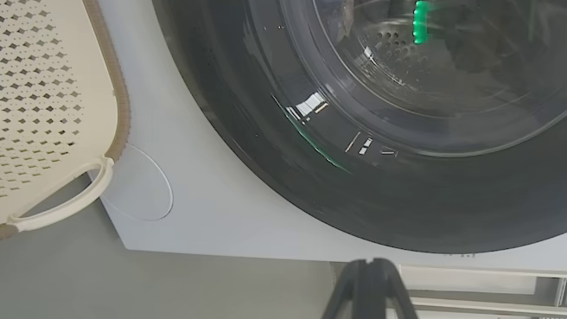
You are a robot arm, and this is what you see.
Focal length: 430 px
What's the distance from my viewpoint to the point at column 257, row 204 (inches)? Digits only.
19.1
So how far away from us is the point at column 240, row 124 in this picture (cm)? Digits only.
39.2
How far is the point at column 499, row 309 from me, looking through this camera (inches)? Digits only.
56.0
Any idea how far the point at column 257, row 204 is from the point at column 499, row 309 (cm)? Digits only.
135.6
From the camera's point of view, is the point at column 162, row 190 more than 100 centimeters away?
Nope.
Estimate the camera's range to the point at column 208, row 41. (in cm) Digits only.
37.3
